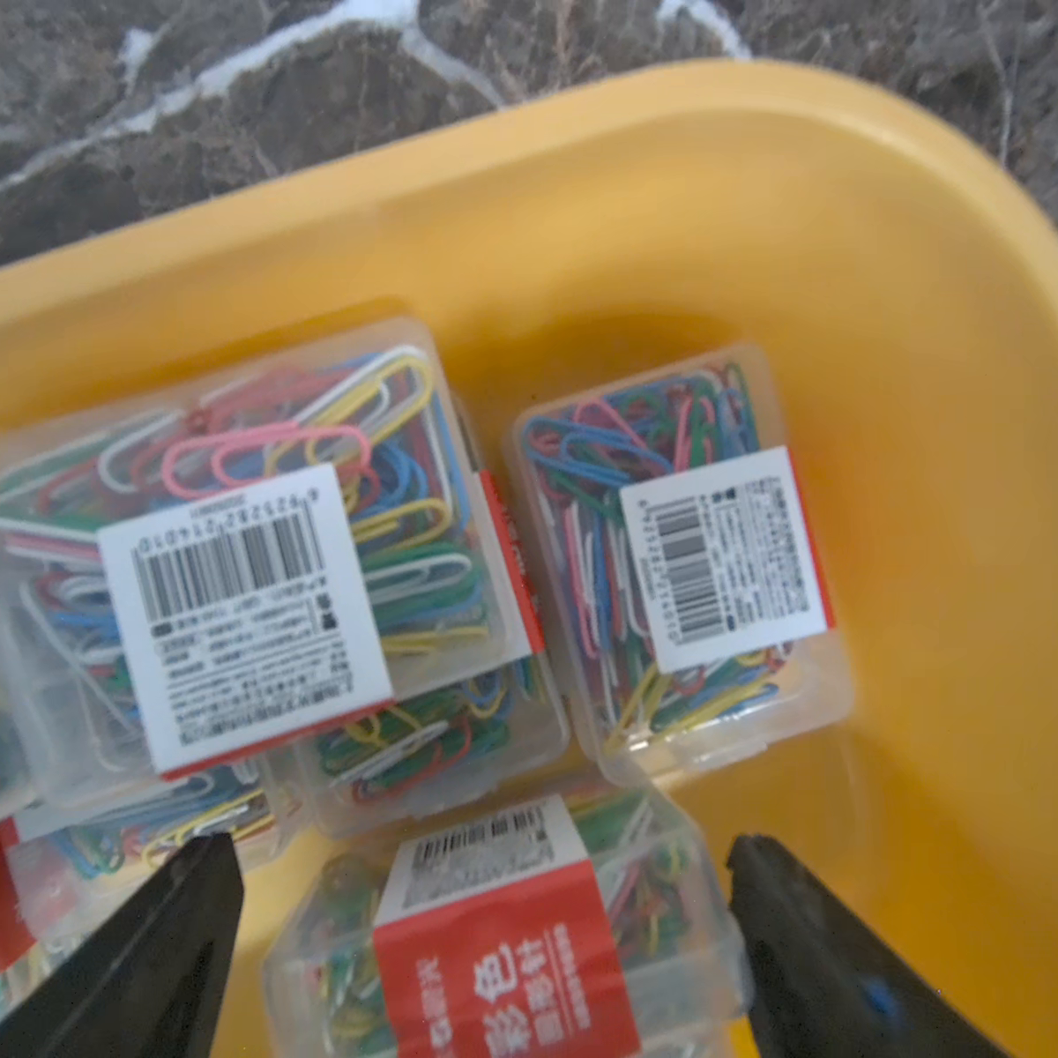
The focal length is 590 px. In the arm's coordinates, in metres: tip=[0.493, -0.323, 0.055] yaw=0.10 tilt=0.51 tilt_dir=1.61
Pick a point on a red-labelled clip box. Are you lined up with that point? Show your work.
Red-labelled clip box: pixel (511, 942)
Where the gripper would land: (480, 864)
Gap right in the picture: about 0.003 m
Gap up in the picture: about 0.004 m
Picture right, in the arm's axes = (cos(yaw), sin(yaw)) = (cos(0.10), sin(0.10)) = (0.995, 0.100)
Picture up, in the arm's axes = (-sin(yaw), cos(yaw)) = (-0.100, 0.995)
Move = gap right * picture right + gap up * picture up = 0.003 * (0.995, 0.100) + 0.004 * (-0.100, 0.995) = (0.003, 0.004) m
Goal = tip + move = (0.493, -0.323) + (0.003, 0.004) = (0.496, -0.319) m
Length of the move = sqrt(0.003^2 + 0.004^2) = 0.005 m
Lined up (within 0.02 m)? 0.005 < 0.02, so yes
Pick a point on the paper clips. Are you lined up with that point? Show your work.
Paper clips: pixel (264, 586)
Where the gripper would land: (480, 864)
Gap right in the picture: about -0.029 m
Gap up in the picture: about 0.042 m
Picture right, in the arm's axes = (cos(yaw), sin(yaw)) = (cos(0.10), sin(0.10)) = (0.995, 0.100)
Picture up, in the arm's axes = (-sin(yaw), cos(yaw)) = (-0.100, 0.995)
Move = gap right * picture right + gap up * picture up = -0.029 * (0.995, 0.100) + 0.042 * (-0.100, 0.995) = (-0.033, 0.039) m
Goal = tip + move = (0.493, -0.323) + (-0.033, 0.039) = (0.460, -0.284) m
Length of the move = sqrt((-0.033)^2 + 0.039^2) = 0.051 m
Lined up (within 0.02 m)? 0.051 >= 0.02, so no
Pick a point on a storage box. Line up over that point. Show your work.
Storage box: pixel (1016, 550)
Where the gripper would land: (480, 864)
Gap right in the picture: about 0.077 m
Gap up in the picture: about 0.047 m
Picture right, in the arm's axes = (cos(yaw), sin(yaw)) = (cos(0.10), sin(0.10)) = (0.995, 0.100)
Picture up, in the arm's axes = (-sin(yaw), cos(yaw)) = (-0.100, 0.995)
Move = gap right * picture right + gap up * picture up = 0.077 * (0.995, 0.100) + 0.047 * (-0.100, 0.995) = (0.072, 0.054) m
Goal = tip + move = (0.493, -0.323) + (0.072, 0.054) = (0.565, -0.269) m
Length of the move = sqrt(0.072^2 + 0.054^2) = 0.090 m
Already lined up (within 0.02 m)? 0.090 >= 0.02, so no
